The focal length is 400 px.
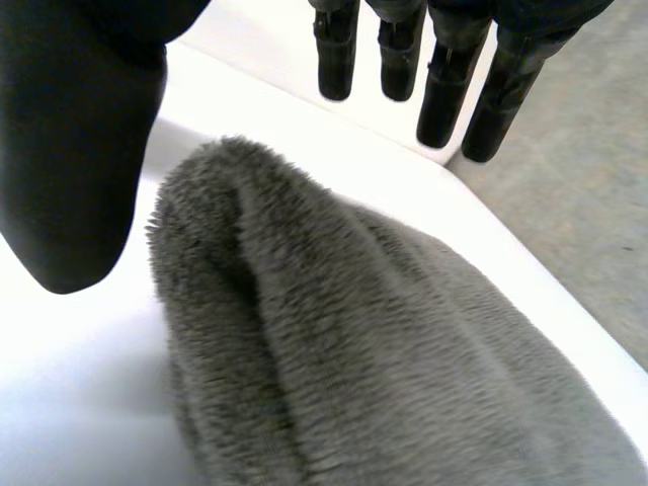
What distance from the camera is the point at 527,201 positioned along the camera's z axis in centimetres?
69.5

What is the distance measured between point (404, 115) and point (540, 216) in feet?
0.952

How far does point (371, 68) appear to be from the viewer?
2.112 ft

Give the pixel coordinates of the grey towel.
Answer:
(385, 354)

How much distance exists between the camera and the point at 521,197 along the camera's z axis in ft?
2.307

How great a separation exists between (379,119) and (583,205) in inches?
14.07

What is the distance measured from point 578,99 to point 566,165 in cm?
11.3

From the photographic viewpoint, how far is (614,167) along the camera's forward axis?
1.952ft

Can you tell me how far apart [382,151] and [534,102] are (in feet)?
1.015

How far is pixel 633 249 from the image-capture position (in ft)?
1.829

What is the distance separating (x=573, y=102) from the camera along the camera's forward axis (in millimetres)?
662

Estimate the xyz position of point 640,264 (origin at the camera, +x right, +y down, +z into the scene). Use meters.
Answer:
(0.444, 0.035, 0.548)

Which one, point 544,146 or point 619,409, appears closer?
point 619,409

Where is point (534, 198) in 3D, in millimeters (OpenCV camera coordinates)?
(368, -70, 684)

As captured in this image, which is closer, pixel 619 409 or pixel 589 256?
pixel 619 409

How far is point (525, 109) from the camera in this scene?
729 mm

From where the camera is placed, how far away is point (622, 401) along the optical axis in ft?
1.328
